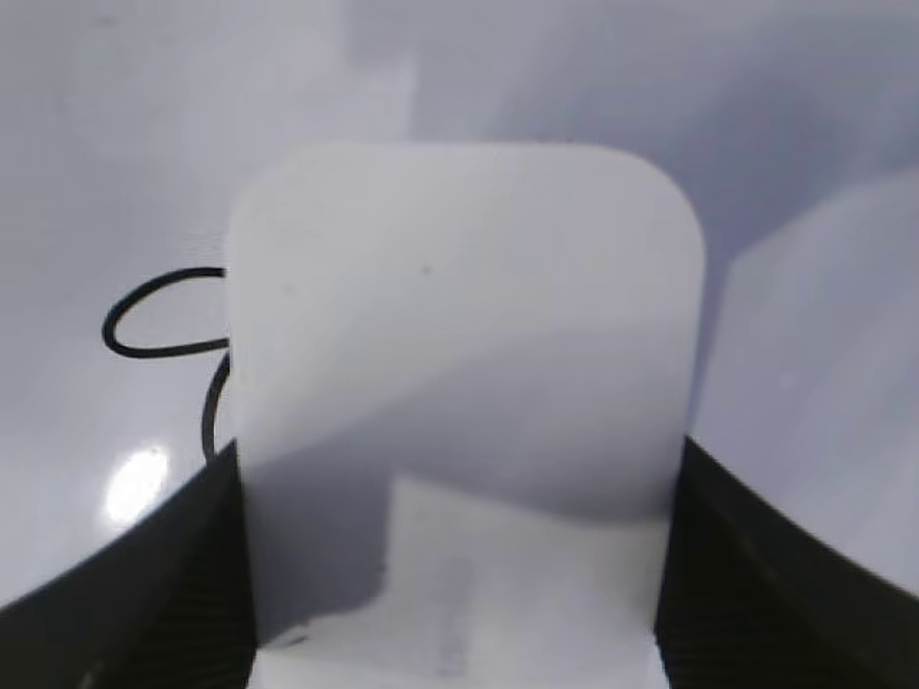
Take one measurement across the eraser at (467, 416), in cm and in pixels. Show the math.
Real size ≈ 6.3 cm
Endpoints: (230, 416), (687, 416)
Size in pixels = 687 - 230 = 457 px
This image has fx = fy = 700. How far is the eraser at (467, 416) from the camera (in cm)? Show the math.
Depth = focal length × real size / size in pixels = 700 × 6.3 / 457 = 9.6 cm
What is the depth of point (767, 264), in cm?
16.1
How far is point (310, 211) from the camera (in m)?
0.090
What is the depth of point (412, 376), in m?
0.096
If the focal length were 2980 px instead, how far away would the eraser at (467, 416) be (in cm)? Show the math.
Depth = focal length × real size / size in pixels = 2980 × 6.3 / 457 = 41.1 cm
